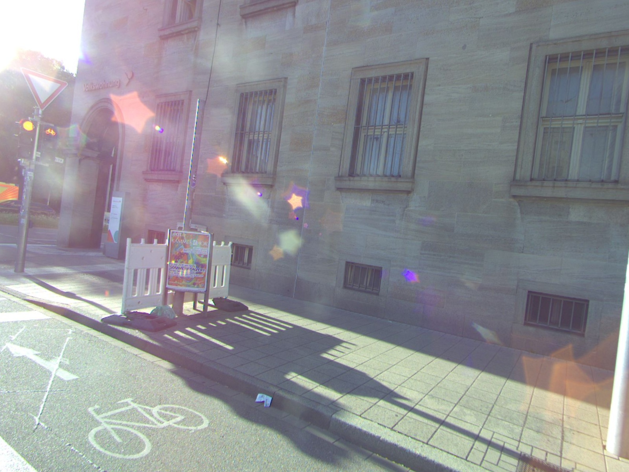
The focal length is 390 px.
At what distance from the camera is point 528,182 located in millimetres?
6006

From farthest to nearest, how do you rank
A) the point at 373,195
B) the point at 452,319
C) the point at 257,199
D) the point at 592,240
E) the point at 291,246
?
the point at 257,199, the point at 291,246, the point at 373,195, the point at 452,319, the point at 592,240

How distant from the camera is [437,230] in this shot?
684 centimetres

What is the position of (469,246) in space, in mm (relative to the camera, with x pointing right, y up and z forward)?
(2660, -178, 6508)

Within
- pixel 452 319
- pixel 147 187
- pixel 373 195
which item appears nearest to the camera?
pixel 452 319

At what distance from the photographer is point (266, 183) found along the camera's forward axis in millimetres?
9060

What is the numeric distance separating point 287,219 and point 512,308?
4.88 meters

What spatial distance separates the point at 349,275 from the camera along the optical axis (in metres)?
8.02

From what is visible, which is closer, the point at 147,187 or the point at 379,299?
the point at 379,299

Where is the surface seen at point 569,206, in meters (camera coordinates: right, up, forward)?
(3.88, 0.43, 5.72)

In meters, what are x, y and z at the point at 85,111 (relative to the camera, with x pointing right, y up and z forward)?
(-7.98, 4.16, 14.15)

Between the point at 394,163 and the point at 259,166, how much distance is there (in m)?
3.60

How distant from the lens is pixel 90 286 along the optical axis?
7960 mm

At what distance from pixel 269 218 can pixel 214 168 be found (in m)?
2.32

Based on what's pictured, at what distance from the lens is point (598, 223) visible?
5.50m

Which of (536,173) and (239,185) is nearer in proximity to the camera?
(536,173)

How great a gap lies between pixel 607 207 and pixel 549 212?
741 mm

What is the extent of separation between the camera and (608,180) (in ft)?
18.6

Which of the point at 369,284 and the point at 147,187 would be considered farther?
the point at 147,187

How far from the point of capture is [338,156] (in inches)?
321

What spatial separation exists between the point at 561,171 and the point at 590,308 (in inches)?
83.2

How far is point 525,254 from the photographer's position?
5997 millimetres

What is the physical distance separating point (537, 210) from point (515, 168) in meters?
0.76
